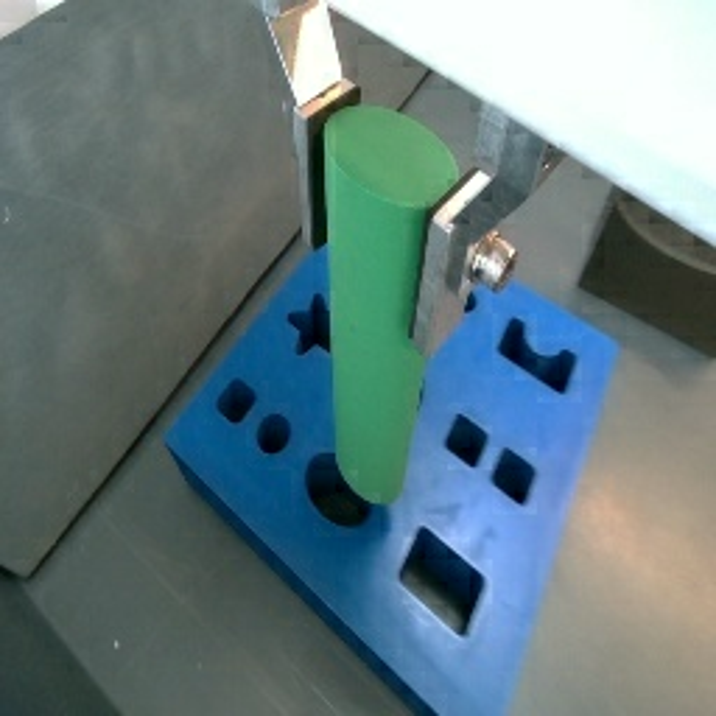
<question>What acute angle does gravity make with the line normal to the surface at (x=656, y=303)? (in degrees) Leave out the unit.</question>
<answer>89</answer>
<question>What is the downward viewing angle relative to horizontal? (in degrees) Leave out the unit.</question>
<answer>54</answer>
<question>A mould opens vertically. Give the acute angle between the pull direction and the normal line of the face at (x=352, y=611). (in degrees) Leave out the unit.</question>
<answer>0</answer>
